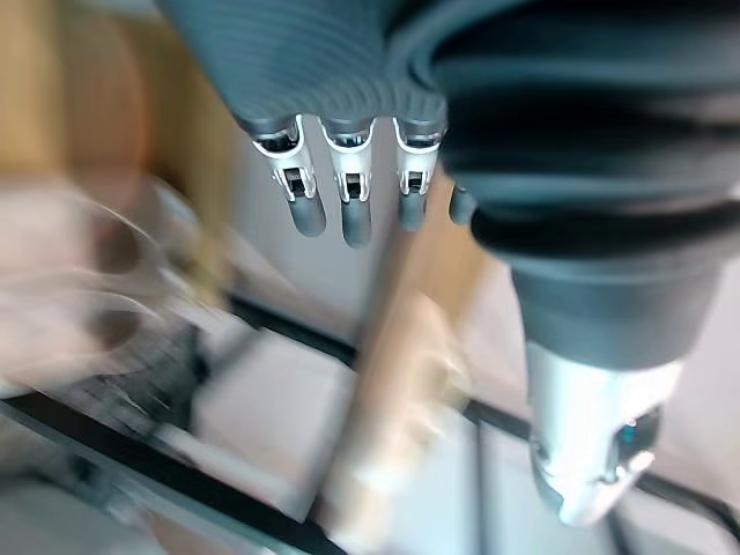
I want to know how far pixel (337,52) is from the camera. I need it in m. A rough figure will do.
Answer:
Roughly 0.06 m
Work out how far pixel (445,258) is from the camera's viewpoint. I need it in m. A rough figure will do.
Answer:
Roughly 0.25 m
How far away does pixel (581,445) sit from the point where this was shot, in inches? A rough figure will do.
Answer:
Roughly 3 in
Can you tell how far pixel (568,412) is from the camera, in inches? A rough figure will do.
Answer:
Roughly 3 in
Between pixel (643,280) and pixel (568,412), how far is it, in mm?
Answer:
Roughly 34 mm
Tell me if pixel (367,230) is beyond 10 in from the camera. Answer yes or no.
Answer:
No
